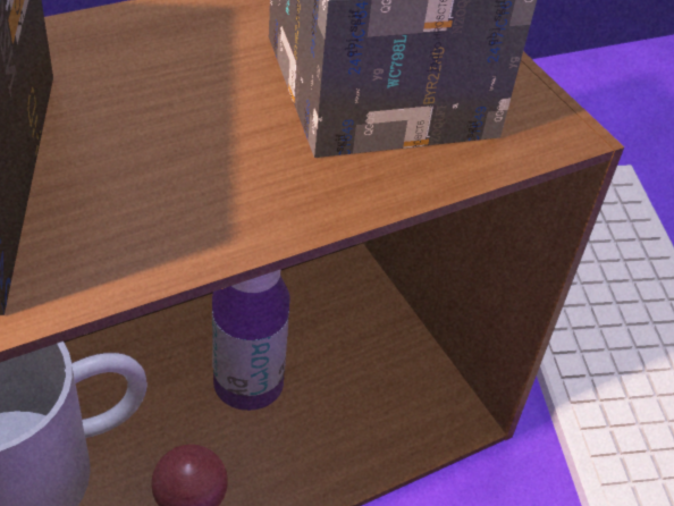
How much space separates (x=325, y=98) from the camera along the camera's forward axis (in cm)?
38.1

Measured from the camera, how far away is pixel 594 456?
0.566 metres

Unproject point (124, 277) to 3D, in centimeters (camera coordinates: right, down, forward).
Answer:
(-7.5, 0.9, 34.9)

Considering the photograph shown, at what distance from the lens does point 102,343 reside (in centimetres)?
60.6

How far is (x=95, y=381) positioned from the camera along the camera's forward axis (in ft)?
1.921

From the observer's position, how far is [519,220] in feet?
1.655

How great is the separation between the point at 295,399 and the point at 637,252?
26.9 cm

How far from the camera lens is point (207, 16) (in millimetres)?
466

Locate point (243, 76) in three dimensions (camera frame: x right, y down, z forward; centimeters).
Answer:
(-4.1, -7.7, 43.6)

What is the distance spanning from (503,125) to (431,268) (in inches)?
7.84

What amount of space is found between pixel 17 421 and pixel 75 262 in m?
0.241

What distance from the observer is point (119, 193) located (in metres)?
0.379

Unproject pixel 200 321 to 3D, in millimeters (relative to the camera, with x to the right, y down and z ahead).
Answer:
(-86, 43, 624)

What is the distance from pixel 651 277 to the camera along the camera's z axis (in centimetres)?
66.9

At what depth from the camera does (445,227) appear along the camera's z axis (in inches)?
22.63

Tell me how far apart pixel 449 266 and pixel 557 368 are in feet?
0.324
